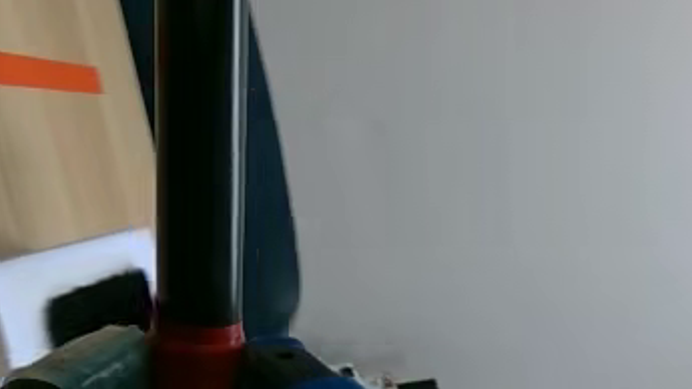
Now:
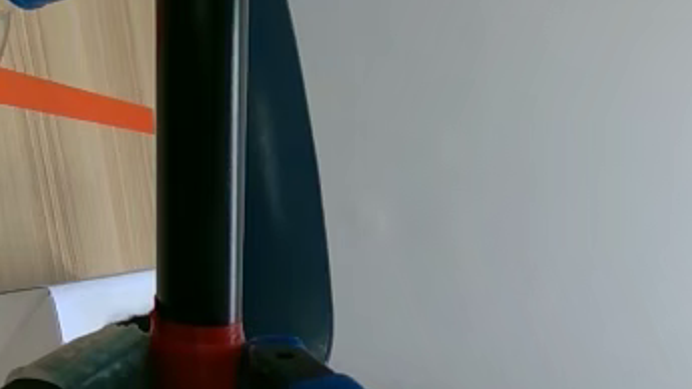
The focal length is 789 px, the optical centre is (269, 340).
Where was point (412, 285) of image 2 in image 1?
[388, 227]
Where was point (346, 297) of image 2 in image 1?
[323, 244]
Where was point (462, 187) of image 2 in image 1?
[432, 125]
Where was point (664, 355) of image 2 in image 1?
[643, 282]
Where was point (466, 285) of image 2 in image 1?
[442, 224]
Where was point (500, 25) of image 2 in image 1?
out of view
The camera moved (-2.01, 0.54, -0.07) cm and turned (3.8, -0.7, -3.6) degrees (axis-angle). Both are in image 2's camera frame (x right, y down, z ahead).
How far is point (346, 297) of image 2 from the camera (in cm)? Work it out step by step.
Match in image 1: (323, 244)
Lens distortion: small
Corrected for the turn = (323, 244) rotated by (-3.8, 0.7, 3.6) degrees = (337, 301)
Parallax in x = 337 - 346 = -9 px, too small to triangulate
Depth by eye ~ 173.5 cm
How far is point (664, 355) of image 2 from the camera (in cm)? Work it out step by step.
Match in image 1: (643, 282)
Lens distortion: small
Corrected for the turn = (643, 282) rotated by (-3.8, 0.7, 3.6) degrees = (656, 358)
Parallax in x = 656 - 664 = -8 px, too small to triangulate
Depth by eye ~ 167.2 cm
